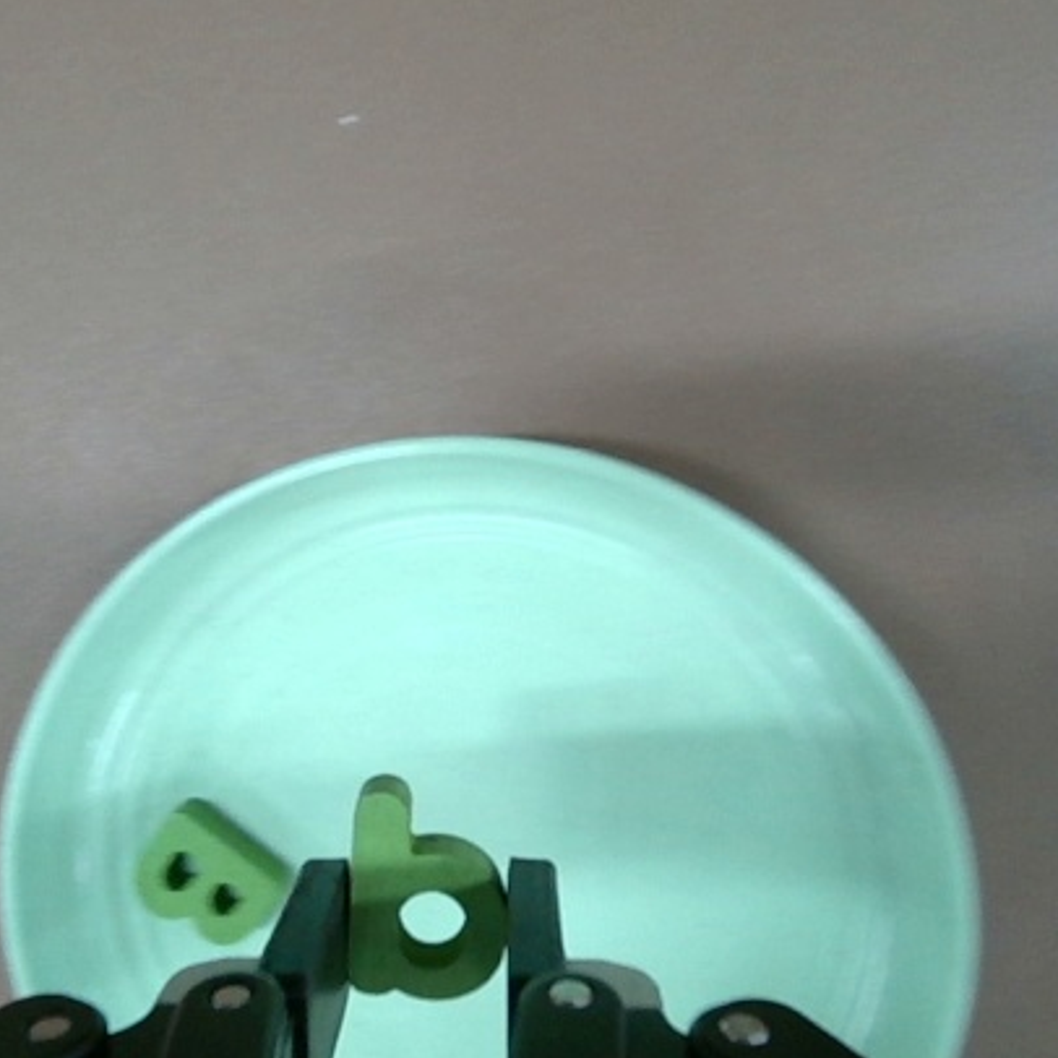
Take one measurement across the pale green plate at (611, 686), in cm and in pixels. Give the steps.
Actual size ≈ 18.4 cm
Opposite edges: (32, 707), (953, 789)
Size in pixels = √((953 − 32)² + (789 − 707)²) = 925 px
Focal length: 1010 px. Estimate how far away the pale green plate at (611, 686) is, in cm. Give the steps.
Depth = focal length × actual size / size in pixels = 1010 × 18.4 / 925 = 20.1 cm
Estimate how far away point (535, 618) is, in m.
0.22
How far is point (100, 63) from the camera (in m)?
0.21
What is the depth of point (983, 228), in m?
0.20
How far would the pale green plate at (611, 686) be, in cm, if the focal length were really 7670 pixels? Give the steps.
Depth = focal length × actual size / size in pixels = 7670 × 18.4 / 925 = 152.6 cm
